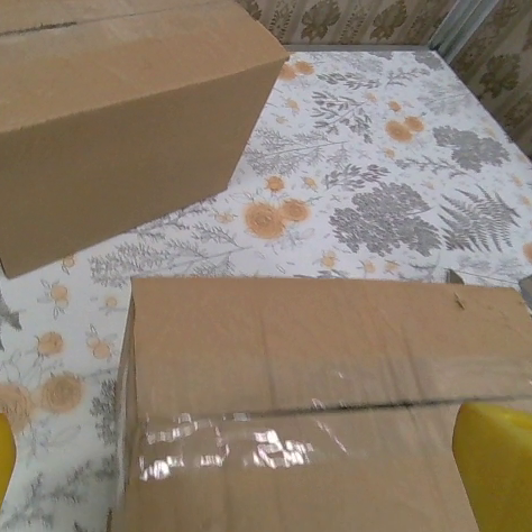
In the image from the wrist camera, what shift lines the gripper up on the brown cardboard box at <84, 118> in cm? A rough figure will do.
left 8, up 4
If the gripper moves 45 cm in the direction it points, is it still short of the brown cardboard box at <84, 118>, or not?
nope
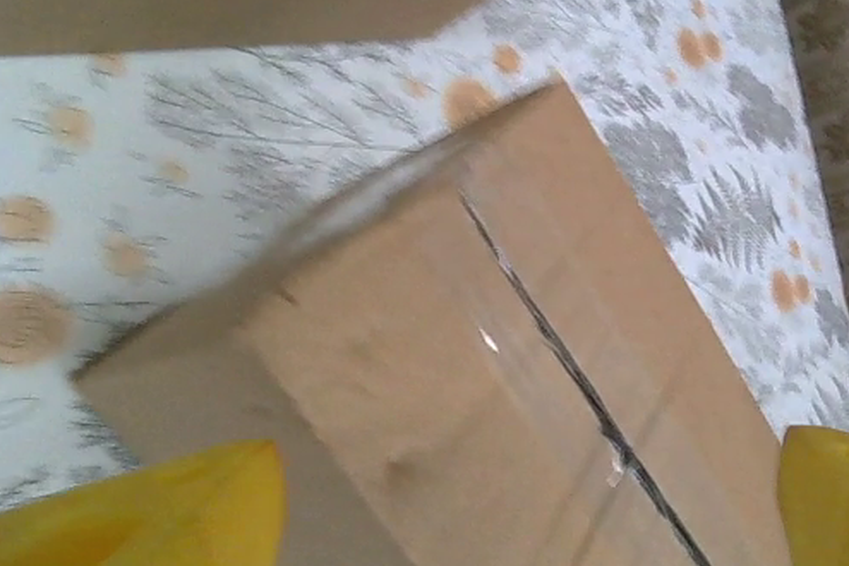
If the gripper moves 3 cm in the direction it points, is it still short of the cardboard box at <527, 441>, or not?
yep
